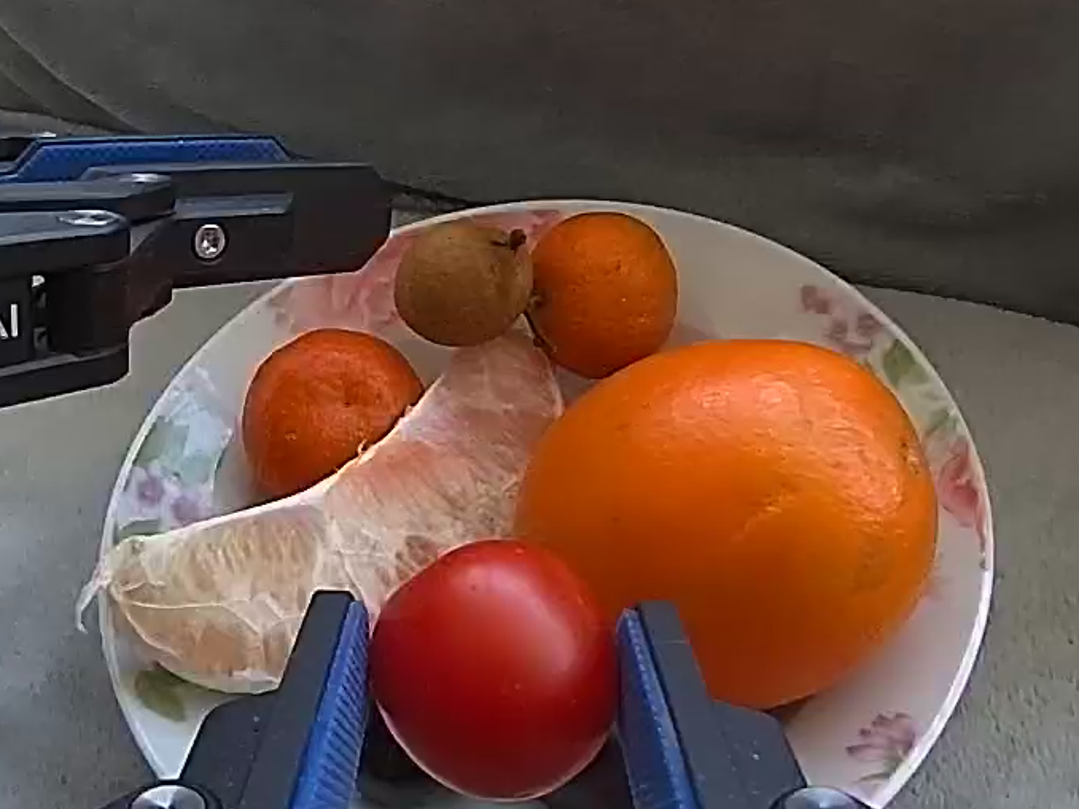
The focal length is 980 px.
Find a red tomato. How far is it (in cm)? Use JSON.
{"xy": [497, 666], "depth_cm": 11.2}
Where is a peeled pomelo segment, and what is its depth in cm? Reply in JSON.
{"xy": [319, 535], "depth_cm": 17.4}
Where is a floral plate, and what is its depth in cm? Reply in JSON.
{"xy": [947, 631], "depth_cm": 15.5}
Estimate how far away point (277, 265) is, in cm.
14.7
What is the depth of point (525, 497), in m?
0.171
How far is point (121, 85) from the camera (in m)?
0.328
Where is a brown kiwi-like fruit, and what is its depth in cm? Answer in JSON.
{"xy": [465, 284], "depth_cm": 21.2}
